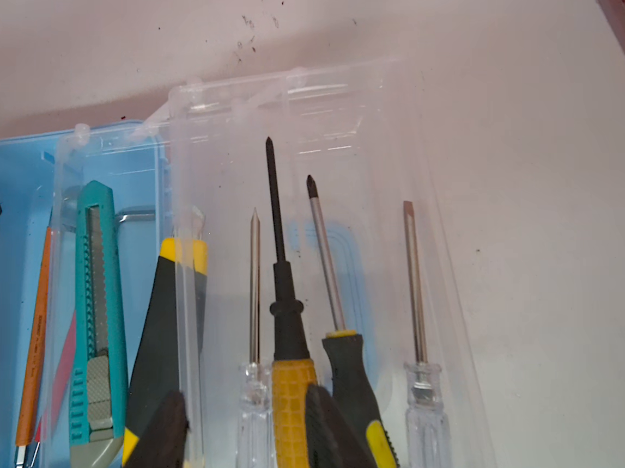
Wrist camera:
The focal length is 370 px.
From this vantage point, how far off is pixel (442, 28) (cm)?
approximately 35.0 cm
How far away from the viewer does pixel (511, 320) sit (cm)?
approximately 30.8 cm
How far is pixel (484, 345) away from pixel (590, 401) (cm)?
approximately 7.1 cm
how far away is pixel (484, 345) from the camera in this shot
Use cm.
approximately 30.4 cm
